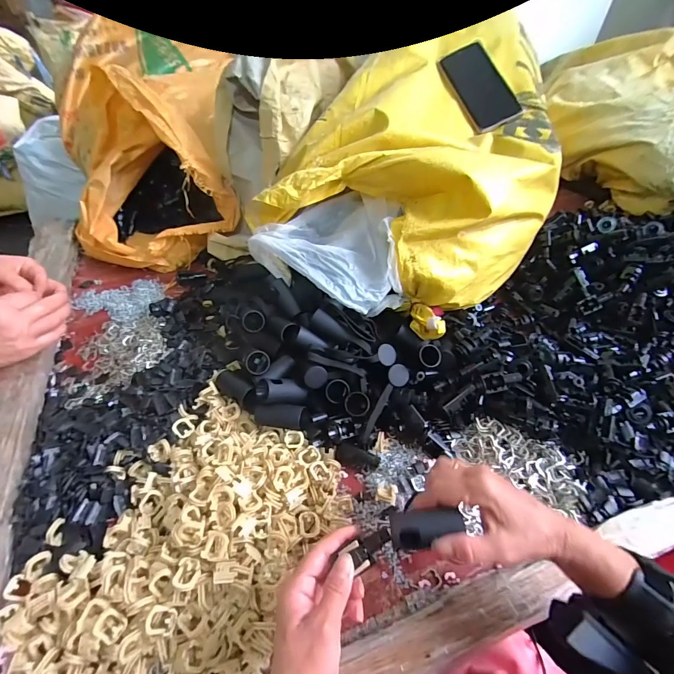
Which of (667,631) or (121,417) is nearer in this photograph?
(667,631)

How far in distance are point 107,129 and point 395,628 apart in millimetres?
939

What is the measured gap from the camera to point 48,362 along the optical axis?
1.758ft

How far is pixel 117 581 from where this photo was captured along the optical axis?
35.2 cm

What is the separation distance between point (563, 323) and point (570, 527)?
41.8 centimetres

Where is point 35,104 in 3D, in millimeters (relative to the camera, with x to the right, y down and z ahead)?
(-1371, -1059, 1628)

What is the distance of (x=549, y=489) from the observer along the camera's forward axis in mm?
430

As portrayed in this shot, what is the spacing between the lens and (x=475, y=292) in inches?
20.85

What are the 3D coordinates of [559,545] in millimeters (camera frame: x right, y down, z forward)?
(172, 162, 278)

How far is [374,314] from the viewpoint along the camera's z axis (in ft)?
1.779

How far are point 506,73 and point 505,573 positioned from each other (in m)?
0.717

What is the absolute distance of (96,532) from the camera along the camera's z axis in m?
0.401

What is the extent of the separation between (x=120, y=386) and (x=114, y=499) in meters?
0.158

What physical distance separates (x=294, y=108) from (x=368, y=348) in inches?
16.24

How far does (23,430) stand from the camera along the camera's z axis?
17.77 inches

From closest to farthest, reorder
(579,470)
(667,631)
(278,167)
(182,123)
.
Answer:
(667,631)
(579,470)
(278,167)
(182,123)

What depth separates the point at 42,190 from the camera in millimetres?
930

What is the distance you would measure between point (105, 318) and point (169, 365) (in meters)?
0.202

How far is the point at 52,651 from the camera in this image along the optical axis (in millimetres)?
327

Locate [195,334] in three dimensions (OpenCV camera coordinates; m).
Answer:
(-0.225, -0.004, 0.570)

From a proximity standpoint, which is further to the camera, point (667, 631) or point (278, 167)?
point (278, 167)

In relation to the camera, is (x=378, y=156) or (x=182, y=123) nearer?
(x=378, y=156)

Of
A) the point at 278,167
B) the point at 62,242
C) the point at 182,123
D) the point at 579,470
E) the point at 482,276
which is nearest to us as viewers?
the point at 579,470
